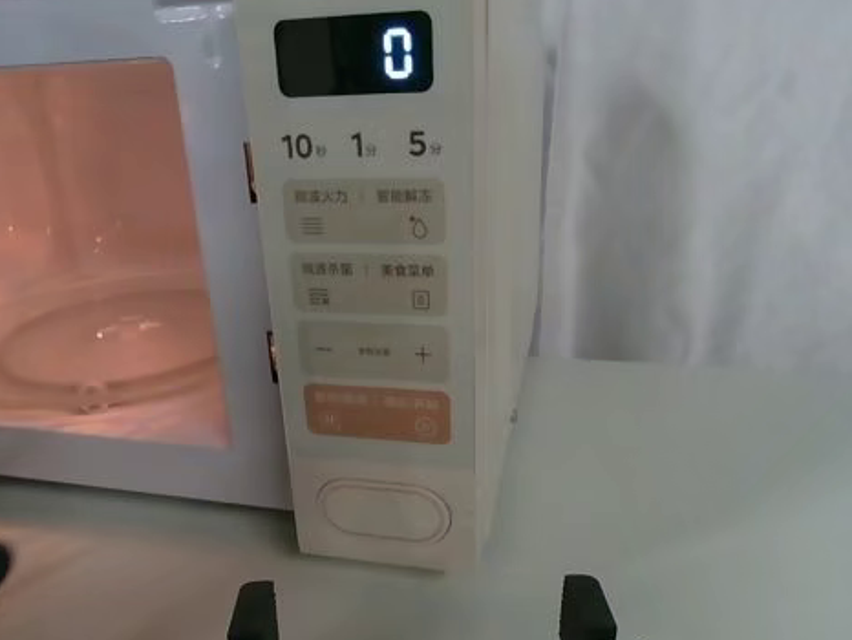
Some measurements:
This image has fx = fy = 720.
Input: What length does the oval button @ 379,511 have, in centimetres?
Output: I'd say 5.6 cm.
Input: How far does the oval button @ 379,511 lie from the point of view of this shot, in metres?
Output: The depth is 0.304 m.
